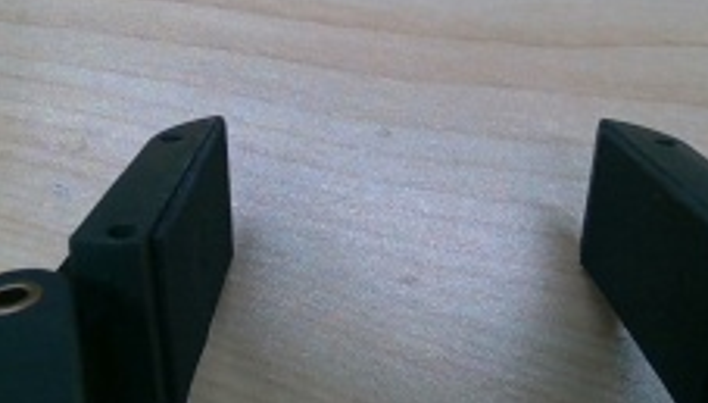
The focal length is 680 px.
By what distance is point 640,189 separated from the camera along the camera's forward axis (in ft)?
0.266

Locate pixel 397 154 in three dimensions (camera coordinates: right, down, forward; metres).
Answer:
(0.007, -0.008, 0.114)

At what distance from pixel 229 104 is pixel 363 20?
0.030 m

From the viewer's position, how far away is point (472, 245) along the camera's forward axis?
0.353ft

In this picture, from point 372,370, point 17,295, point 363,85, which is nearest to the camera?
point 17,295

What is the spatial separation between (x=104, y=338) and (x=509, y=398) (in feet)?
0.188

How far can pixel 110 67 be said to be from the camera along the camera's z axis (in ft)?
0.400

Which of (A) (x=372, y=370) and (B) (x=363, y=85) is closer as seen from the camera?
(A) (x=372, y=370)

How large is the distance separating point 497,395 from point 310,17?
0.074 metres

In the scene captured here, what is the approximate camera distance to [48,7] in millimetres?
128

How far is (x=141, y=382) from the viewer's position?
69 mm

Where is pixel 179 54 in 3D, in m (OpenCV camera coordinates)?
(-0.032, -0.027, 0.123)

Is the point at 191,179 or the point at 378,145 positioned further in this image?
the point at 378,145

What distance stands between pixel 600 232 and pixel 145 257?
0.062m

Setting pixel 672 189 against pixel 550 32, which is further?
pixel 550 32

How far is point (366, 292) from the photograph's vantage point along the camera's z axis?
0.343 feet

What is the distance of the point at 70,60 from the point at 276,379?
0.069 meters

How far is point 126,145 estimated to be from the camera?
115mm

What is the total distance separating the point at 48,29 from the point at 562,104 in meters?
0.096

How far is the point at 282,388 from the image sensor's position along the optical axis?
0.323 ft

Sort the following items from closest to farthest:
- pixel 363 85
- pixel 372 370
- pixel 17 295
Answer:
pixel 17 295 < pixel 372 370 < pixel 363 85

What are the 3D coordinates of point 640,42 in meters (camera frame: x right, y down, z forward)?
(0.054, -0.030, 0.125)

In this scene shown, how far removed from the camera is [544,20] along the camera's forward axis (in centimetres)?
12.7
